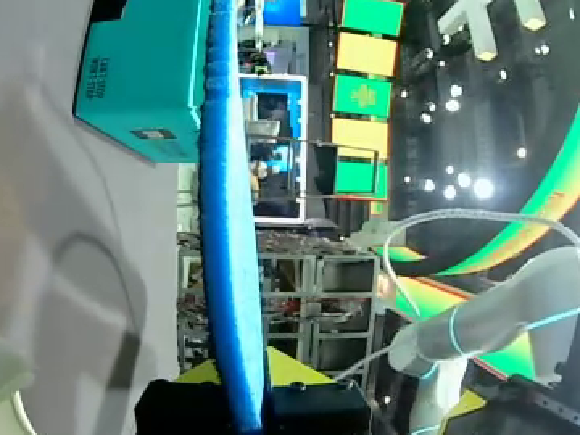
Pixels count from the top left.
Question: Find the distance between pixel <442, 76> and the camera. [metres] A rough figure will do. Answer in JSON.
Answer: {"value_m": 5.6}

Question: Am I right that pixel <372, 157> is closer to the camera than pixel <437, 169>, or not? Answer in JSON.
Answer: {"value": true}

Question: pixel <229, 361> vs pixel <12, 147>, which is further away
Answer in JSON.
Answer: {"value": "pixel <12, 147>"}

Question: Determine whether pixel <508, 99> is positioned farther from the camera than pixel <347, 13>. Answer in JSON.
Answer: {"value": false}

Question: What distance separates pixel <347, 13> from pixel <437, 169> in metres? A rough figure will do. Answer in JSON.
Answer: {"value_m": 3.6}

Question: What's the length of the vector from pixel <229, 361> to pixel <508, 99> in metres? A rough figure will do. Answer in JSON.
Answer: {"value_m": 5.6}

